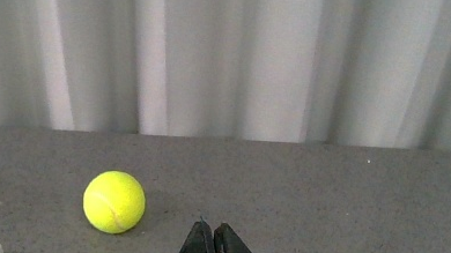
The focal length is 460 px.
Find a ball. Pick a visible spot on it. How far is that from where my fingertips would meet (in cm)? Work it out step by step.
Where the fingertips would meet: at (199, 236), depth ≈ 10.0 cm
Ball: at (112, 196), depth ≈ 48.7 cm
Ahead = object depth - fingertip depth = 48.7 - 10.0 = 38.7 cm
Right of the fingertips ≈ -6.1 cm
Down from the fingertips ≈ 4.5 cm
Straight-line distance = √(ahead² + right² + down²) = √(38.7² + (-6.1)² + 4.5²) = 39.4 cm
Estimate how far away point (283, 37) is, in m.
0.61
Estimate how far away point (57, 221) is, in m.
0.53
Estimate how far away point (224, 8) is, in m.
0.63
